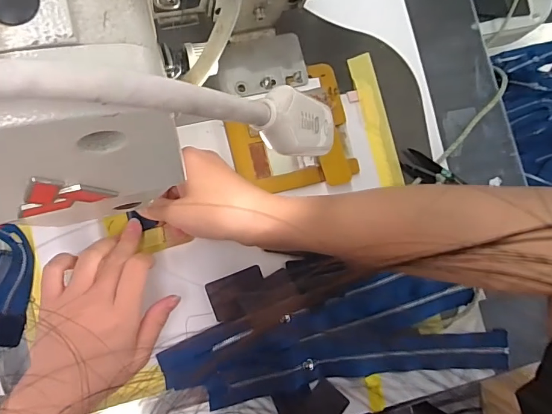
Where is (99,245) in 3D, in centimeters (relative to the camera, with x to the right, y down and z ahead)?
(-13.4, 2.9, 29.2)

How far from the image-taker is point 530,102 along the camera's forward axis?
0.723 metres

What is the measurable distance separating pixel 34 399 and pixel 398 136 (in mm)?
384

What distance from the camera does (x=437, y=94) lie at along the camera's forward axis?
1.428 feet

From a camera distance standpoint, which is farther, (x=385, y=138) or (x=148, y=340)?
(x=385, y=138)

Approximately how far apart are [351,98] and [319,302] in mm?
196

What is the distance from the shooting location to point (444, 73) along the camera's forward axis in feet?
1.441

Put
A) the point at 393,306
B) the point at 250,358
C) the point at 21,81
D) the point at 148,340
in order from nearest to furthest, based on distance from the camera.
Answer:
the point at 21,81 → the point at 148,340 → the point at 250,358 → the point at 393,306

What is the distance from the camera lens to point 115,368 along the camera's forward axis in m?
0.277

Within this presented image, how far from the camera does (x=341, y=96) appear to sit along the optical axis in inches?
16.00

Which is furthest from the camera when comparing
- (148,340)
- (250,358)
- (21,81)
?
(250,358)

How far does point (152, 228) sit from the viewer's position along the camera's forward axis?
33.4 cm

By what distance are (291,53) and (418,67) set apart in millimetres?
135

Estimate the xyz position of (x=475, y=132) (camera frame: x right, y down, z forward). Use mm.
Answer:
(197, -73, 443)

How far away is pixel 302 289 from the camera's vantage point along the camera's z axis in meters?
0.367

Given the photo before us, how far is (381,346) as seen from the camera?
0.389 m

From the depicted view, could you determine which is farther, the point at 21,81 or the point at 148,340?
the point at 148,340

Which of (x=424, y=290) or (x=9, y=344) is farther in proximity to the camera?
(x=424, y=290)

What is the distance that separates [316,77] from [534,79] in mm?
527

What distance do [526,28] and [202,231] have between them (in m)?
0.599

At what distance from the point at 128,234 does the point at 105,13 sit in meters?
0.234

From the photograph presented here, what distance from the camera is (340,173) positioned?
37.9cm

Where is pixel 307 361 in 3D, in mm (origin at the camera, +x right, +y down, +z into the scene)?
(26, 137, 359)
